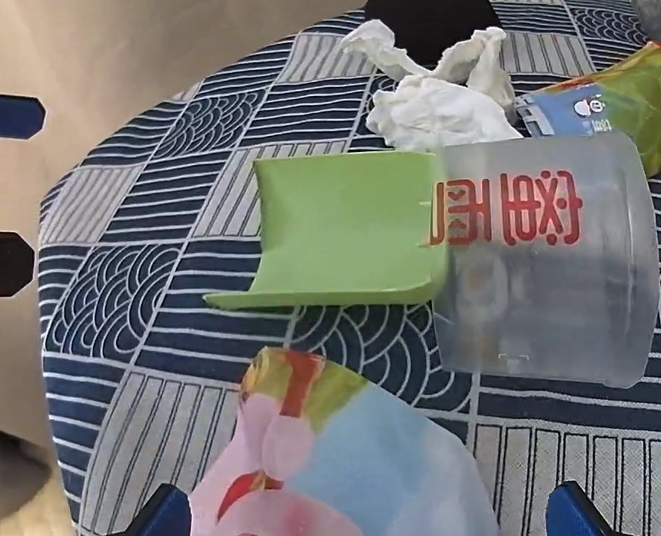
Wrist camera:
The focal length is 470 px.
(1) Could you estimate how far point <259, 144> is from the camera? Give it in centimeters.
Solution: approximately 27.8 cm
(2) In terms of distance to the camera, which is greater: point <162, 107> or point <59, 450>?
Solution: point <162, 107>
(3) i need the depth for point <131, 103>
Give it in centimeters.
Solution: approximately 49.8 cm
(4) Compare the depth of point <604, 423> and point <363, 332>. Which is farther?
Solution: point <363, 332>
